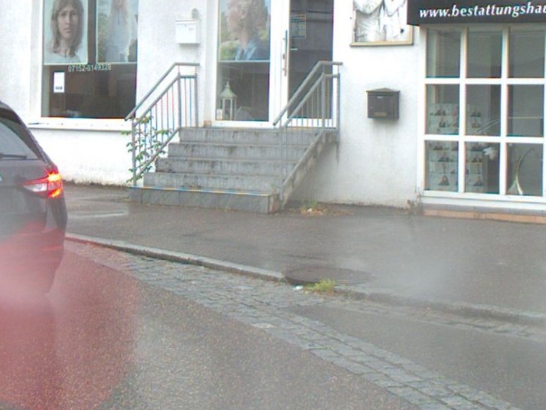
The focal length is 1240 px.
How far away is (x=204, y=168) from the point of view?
16.3m

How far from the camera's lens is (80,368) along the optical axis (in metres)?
8.15

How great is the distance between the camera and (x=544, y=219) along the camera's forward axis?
1475 cm

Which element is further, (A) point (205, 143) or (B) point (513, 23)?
(A) point (205, 143)

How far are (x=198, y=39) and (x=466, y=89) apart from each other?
4236 mm

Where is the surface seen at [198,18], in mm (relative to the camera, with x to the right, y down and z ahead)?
(-1066, -2538, 17569)

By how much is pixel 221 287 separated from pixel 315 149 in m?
6.20

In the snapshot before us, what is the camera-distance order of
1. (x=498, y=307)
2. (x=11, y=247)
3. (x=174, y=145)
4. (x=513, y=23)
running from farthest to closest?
(x=174, y=145), (x=513, y=23), (x=498, y=307), (x=11, y=247)

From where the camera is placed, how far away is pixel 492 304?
931 cm

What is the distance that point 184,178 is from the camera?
16.1m

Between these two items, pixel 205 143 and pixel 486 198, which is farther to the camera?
pixel 205 143

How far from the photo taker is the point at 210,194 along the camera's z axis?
15.6 metres

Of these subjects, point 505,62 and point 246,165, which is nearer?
point 246,165

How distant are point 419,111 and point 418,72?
0.47 m

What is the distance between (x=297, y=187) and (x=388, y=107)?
5.25ft

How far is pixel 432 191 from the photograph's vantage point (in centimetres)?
1553

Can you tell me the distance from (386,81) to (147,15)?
4.01 meters

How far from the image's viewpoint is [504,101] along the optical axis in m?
18.4

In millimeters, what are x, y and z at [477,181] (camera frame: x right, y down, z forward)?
(2558, -292, 15729)

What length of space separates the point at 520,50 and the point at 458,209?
2085 millimetres

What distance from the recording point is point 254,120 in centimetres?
1909

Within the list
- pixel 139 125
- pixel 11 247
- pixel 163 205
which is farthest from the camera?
pixel 139 125

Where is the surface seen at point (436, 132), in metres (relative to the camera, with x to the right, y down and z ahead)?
(2.03, -0.86, 15.55)
